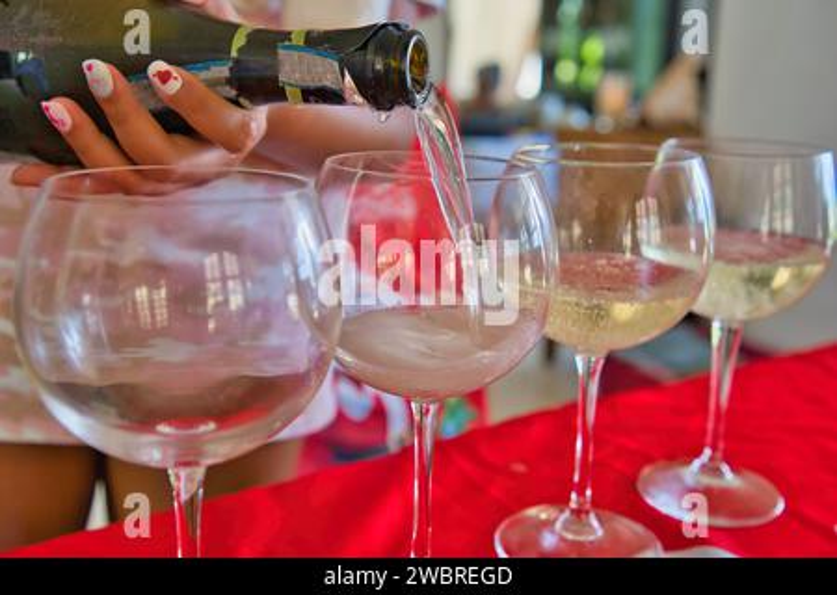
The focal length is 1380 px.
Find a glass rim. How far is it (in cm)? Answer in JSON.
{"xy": [151, 198], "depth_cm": 44.1}
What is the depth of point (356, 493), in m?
0.664
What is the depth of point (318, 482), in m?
0.670
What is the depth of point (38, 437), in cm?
78.8
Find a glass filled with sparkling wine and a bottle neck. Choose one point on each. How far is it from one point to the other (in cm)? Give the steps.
Glass filled with sparkling wine: at (611, 305), depth ~ 60.8 cm
Bottle neck: at (332, 66), depth ~ 55.3 cm
Gap across the image ~ 15.4 cm
Depth gap = 60.8 - 55.3 = 5.5 cm
Straight-line distance = sqrt(gap across the image**2 + depth gap**2) = sqrt(15.4**2 + 5.5**2) = 16.4 cm
